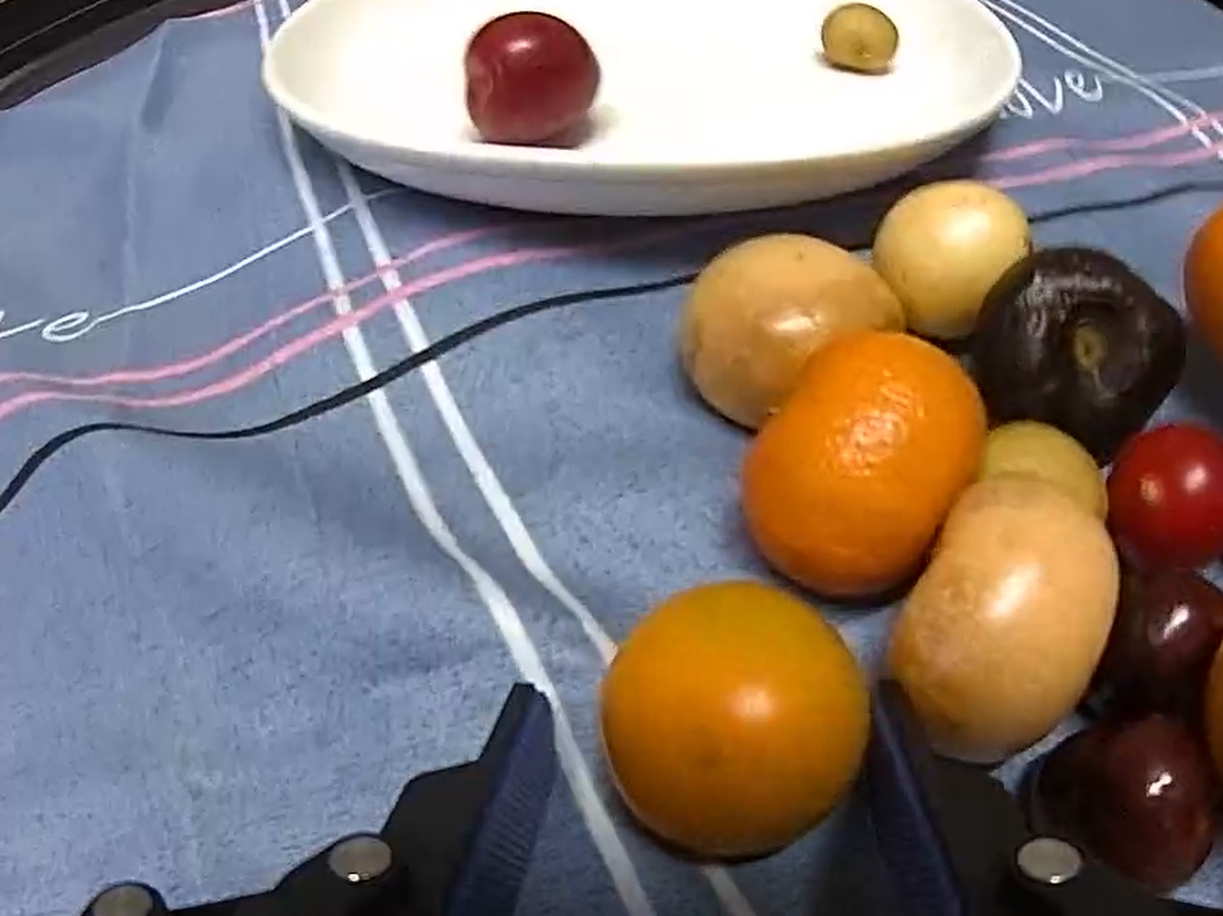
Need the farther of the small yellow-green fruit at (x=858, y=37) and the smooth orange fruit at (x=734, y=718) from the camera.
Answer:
small yellow-green fruit
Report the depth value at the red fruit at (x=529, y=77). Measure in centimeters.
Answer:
19.9
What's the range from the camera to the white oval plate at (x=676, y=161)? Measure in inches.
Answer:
6.7
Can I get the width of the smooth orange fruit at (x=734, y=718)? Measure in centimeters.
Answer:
3.7
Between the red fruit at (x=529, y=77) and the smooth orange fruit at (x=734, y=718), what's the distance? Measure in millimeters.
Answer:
177
